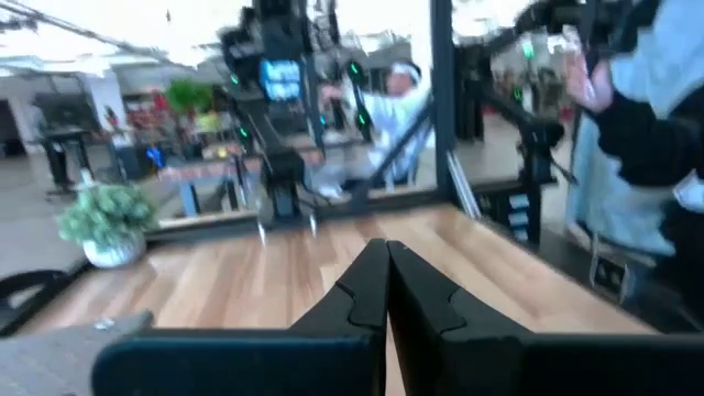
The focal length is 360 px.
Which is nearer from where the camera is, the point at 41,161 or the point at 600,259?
the point at 600,259

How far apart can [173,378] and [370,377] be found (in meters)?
0.02

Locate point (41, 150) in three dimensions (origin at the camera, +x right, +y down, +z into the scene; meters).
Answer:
(-4.039, -0.661, 4.547)

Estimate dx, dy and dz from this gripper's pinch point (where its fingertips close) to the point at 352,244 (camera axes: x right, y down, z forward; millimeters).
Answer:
(-13, 60, 542)

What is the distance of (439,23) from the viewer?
69.6 cm

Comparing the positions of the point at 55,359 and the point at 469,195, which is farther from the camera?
the point at 469,195

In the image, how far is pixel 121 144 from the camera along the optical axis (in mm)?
4384

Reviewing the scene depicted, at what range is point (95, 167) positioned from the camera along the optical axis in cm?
461.6

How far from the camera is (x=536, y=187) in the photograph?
0.85 metres

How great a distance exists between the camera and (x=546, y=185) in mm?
855

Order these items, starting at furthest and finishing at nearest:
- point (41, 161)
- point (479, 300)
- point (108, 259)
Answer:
1. point (41, 161)
2. point (108, 259)
3. point (479, 300)

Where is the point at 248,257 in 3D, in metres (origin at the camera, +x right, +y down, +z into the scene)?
(-0.190, 0.101, 0.636)

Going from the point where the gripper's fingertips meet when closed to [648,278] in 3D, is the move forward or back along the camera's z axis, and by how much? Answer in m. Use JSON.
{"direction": "forward", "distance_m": 0.266}

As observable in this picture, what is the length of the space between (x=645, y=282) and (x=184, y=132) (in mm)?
2328

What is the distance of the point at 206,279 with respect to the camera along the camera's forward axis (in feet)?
1.87

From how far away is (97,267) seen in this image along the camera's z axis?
65.3cm

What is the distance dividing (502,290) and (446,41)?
500mm

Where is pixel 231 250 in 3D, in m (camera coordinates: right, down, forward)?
(-0.234, 0.093, 0.677)

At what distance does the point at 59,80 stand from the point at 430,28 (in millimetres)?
5373

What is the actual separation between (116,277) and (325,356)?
2.334ft

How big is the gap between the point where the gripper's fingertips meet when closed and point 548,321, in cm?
36.8

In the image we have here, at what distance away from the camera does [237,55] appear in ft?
1.76

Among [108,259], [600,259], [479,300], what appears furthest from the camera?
[108,259]

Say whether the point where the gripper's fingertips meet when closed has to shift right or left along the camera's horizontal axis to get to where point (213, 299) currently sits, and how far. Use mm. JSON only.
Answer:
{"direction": "left", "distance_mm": 210}

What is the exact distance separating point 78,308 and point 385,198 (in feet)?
1.98

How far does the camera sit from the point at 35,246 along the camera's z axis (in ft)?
10.74

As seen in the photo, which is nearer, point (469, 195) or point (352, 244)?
point (352, 244)
